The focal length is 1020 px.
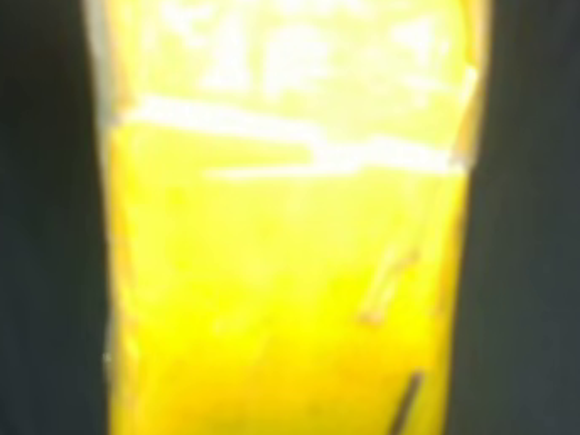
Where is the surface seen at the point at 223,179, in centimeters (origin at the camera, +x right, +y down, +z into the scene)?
(-0.6, -0.4, 9.5)

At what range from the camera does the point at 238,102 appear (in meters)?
0.09

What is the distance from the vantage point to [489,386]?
1.048 ft

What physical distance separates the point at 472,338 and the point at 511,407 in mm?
27

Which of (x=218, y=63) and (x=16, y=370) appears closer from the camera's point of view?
(x=218, y=63)

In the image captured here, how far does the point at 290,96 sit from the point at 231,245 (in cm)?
1.5

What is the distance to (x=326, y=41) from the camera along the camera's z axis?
94 millimetres

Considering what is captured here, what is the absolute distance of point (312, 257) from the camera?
3.77 inches

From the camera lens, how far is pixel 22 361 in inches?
11.79

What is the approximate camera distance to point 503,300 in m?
0.31

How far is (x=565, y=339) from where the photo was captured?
0.32 m

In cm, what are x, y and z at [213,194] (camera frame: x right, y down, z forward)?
(-0.7, -0.2, 9.5)

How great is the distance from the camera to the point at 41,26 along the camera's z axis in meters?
0.28

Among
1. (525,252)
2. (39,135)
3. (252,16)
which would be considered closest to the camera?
(252,16)

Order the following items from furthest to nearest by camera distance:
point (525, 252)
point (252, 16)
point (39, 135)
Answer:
point (525, 252)
point (39, 135)
point (252, 16)

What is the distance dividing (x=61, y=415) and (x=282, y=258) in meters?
0.23

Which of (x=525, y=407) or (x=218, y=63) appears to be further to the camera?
(x=525, y=407)

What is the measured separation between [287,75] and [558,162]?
0.22m

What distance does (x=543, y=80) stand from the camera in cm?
29.7

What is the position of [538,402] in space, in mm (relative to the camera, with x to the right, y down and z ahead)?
(76, 57, 323)

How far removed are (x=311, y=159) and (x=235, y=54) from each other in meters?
0.01

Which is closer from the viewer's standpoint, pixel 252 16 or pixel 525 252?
pixel 252 16

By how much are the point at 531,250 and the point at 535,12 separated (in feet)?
0.23
